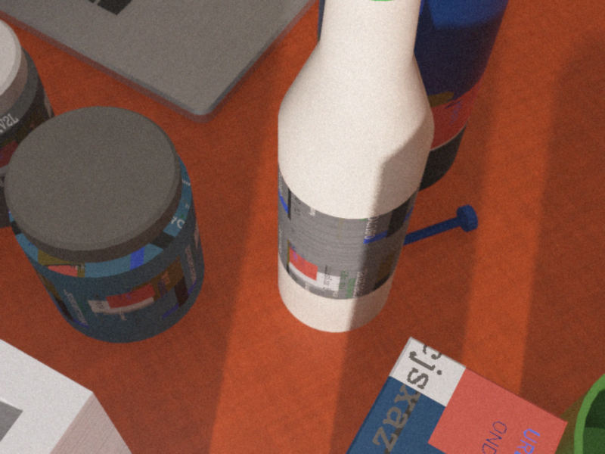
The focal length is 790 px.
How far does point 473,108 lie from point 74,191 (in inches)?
10.21

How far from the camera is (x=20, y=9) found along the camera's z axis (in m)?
0.498

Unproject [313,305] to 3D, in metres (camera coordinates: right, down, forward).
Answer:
(0.005, 0.038, 0.385)

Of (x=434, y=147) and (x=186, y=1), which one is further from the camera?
(x=186, y=1)

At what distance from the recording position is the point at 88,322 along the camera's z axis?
0.377 m

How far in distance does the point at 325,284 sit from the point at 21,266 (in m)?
0.172

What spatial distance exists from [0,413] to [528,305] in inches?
11.73

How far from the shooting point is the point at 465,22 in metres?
0.336

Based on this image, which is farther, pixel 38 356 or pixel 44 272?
pixel 38 356

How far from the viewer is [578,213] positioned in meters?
0.448

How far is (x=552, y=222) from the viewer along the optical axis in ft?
1.457

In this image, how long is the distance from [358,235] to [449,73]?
0.097 metres

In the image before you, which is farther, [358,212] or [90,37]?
[90,37]

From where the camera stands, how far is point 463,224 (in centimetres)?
43.3

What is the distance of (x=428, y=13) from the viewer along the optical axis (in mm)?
327

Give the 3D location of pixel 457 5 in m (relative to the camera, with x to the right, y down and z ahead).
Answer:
(0.064, -0.091, 0.325)

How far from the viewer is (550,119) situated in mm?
481

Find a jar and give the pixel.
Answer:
(107, 222)
